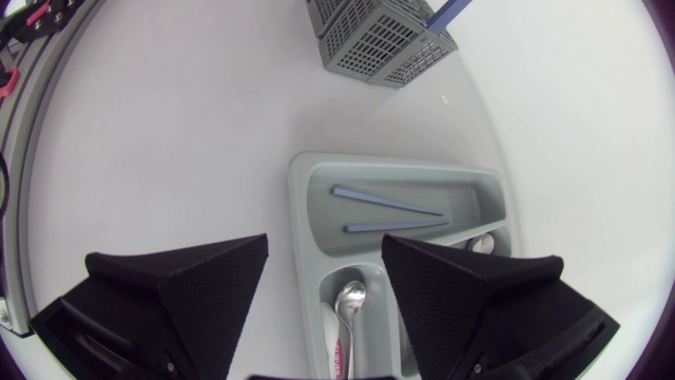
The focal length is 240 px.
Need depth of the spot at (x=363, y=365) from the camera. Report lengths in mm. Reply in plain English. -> The camera is 177 mm from the spot at (x=363, y=365).
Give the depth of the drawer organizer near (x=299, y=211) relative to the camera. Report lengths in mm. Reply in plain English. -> The depth is 170 mm.
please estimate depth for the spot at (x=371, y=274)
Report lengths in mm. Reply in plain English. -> Looks like 188 mm.
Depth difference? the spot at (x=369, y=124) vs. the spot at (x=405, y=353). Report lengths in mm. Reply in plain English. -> Around 95 mm deeper.
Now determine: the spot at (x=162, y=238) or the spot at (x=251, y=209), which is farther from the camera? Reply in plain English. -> The spot at (x=251, y=209) is farther.
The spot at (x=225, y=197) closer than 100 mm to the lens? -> No
